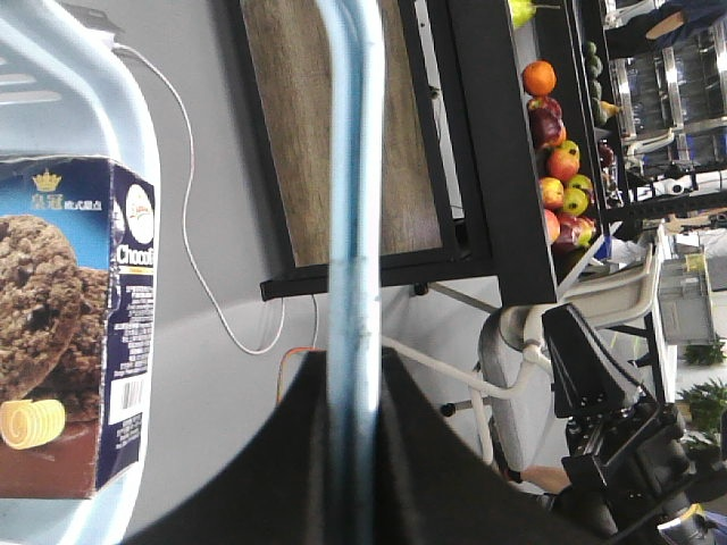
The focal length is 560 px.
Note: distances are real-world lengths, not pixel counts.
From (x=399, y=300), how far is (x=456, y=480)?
2.036 meters

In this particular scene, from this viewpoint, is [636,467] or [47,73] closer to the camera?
[47,73]

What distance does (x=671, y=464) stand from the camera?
1.198 feet

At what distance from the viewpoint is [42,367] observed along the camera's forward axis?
8.02 inches

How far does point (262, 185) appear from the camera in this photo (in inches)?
59.00

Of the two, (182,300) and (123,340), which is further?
(182,300)

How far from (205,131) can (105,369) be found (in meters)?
1.241

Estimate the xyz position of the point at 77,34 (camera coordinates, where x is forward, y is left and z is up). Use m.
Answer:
(0.220, 0.106, 0.083)

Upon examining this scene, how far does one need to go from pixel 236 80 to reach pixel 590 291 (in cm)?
113.9

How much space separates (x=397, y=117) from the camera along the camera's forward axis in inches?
47.96

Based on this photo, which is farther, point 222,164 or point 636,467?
point 222,164

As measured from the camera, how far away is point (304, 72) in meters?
1.338

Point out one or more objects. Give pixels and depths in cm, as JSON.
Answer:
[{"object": "fruit shelf", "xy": [562, 148], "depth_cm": 138.6}]

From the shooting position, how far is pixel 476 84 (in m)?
1.066

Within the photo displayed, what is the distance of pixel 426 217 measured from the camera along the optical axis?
1.234m

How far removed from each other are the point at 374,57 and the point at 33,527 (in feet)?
0.674

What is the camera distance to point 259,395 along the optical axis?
1.430m

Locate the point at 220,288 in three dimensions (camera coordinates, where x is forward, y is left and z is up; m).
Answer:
(1.357, 0.313, -0.099)
